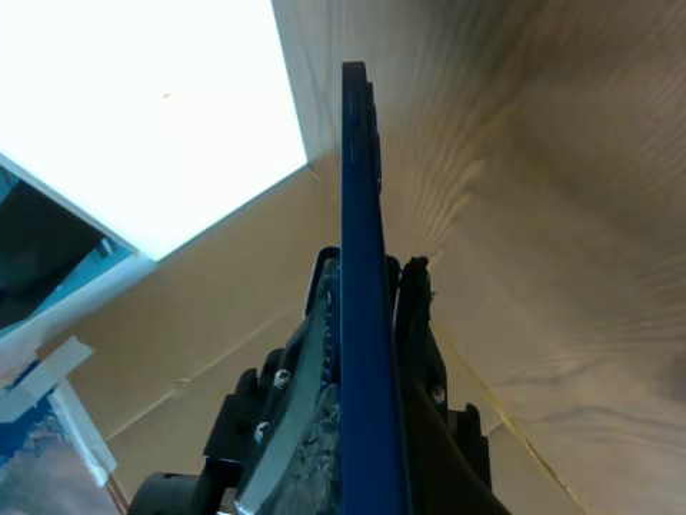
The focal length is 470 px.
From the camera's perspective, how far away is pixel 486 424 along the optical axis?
785 millimetres

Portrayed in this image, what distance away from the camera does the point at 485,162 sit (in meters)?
0.36

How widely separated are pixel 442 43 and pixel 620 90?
0.455 feet

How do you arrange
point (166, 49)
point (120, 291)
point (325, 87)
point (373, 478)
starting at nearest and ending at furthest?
1. point (373, 478)
2. point (166, 49)
3. point (325, 87)
4. point (120, 291)

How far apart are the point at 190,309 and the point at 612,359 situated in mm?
683

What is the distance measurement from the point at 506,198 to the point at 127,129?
1.530 ft

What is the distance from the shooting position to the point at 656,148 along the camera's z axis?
8.65 inches

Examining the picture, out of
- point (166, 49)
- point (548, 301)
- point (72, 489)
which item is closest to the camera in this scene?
point (548, 301)

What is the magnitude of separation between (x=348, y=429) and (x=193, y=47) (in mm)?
572

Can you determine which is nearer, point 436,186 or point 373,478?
point 373,478

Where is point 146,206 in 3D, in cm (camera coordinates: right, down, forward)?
(-30.4, -7.9, 72.9)

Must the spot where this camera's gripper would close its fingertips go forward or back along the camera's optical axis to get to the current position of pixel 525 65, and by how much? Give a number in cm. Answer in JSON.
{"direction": "forward", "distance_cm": 16.8}

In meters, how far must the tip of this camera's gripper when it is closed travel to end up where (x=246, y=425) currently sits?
0.10

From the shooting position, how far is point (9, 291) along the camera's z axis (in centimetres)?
77.0

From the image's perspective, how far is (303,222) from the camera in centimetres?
89.2

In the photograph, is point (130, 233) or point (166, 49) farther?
point (130, 233)

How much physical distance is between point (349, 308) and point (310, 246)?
0.80 meters

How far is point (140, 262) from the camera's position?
857 millimetres

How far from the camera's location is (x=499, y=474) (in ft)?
2.51

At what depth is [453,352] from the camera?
2.641 feet

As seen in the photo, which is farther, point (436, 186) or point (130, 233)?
point (130, 233)

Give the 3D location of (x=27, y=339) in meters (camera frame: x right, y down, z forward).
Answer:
(-0.546, 0.143, 0.821)

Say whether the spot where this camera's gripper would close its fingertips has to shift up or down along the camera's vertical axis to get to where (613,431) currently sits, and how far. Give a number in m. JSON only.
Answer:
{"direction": "down", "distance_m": 0.138}

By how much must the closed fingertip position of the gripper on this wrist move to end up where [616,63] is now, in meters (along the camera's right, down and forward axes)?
(0.126, -0.126, 0.117)

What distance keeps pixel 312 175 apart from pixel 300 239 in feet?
0.44

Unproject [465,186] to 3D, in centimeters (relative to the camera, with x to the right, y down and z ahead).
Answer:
(11.1, -6.4, 41.5)

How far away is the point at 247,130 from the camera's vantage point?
2.384 ft
